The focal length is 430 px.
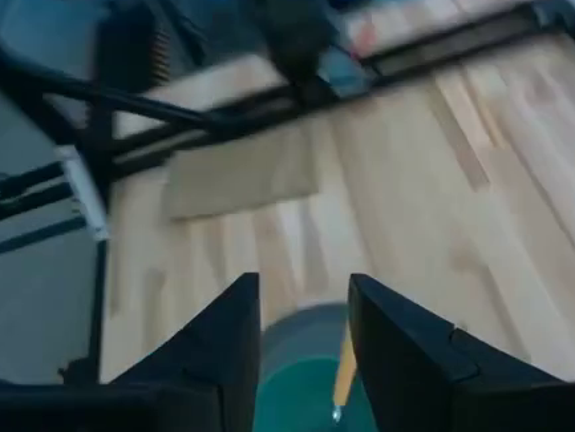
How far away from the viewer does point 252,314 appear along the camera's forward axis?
8.3 cm

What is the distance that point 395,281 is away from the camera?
1.646 feet

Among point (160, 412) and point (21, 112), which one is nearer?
point (160, 412)

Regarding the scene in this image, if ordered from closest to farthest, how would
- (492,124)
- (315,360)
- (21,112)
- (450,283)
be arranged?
(315,360)
(450,283)
(492,124)
(21,112)

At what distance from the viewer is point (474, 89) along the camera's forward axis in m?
0.601

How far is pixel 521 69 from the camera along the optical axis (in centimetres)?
59.6

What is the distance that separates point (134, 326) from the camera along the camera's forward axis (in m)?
0.570

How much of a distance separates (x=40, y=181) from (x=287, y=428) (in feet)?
1.979

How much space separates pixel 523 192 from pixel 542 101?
0.140 meters

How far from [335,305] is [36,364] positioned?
455mm

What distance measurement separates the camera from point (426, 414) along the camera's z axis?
0.069 meters

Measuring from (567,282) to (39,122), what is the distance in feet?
2.392

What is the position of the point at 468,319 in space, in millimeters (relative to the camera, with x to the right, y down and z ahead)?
(191, 110, 460)

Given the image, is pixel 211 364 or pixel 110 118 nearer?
pixel 211 364

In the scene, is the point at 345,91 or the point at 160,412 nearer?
the point at 160,412

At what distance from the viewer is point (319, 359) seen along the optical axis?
1.334 feet

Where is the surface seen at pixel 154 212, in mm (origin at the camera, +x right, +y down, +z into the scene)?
(-203, -6, 657)

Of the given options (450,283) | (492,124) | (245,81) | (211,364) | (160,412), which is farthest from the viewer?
(245,81)

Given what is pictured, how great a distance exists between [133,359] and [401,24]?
0.627 meters

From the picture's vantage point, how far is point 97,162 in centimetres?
70.8

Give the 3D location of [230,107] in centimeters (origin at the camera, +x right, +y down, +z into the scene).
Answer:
(-9.2, -17.6, 69.9)

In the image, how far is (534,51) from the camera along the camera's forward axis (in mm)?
604

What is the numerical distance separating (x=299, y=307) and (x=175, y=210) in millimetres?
246
